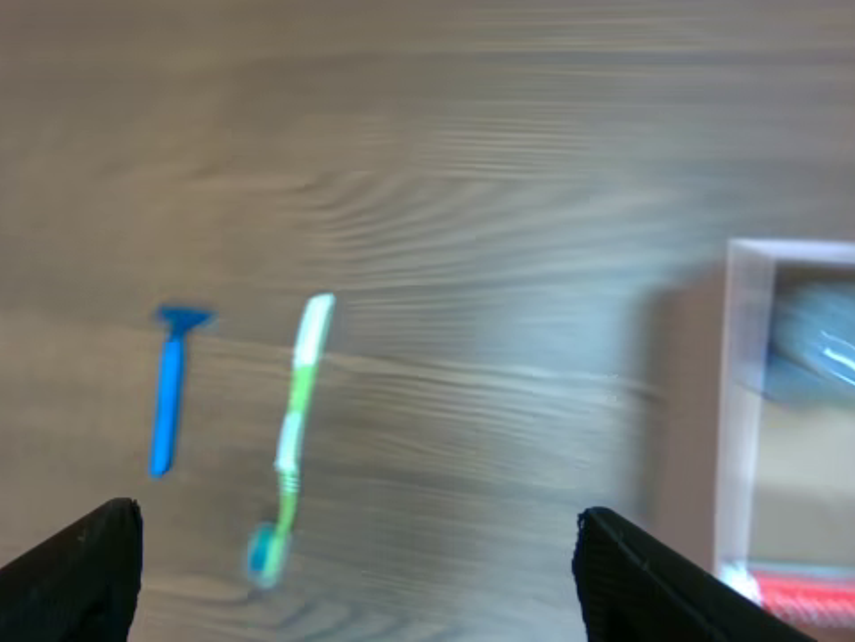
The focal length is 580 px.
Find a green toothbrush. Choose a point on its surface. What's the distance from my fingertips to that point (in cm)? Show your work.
Where the fingertips would meet: at (357, 527), depth: about 9.5 cm
Green toothbrush: at (268, 550), depth: about 38.0 cm
Ahead = object depth - fingertip depth = 38.0 - 9.5 = 28.5 cm
Right of the fingertips: about -6.2 cm
Down from the fingertips: about 11.6 cm
Distance = sqrt(ahead^2 + right^2 + down^2) = sqrt(28.5^2 + (-6.2)^2 + 11.6^2) = 31.4 cm
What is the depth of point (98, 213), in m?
0.429
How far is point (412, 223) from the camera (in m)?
0.387
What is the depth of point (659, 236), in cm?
35.9
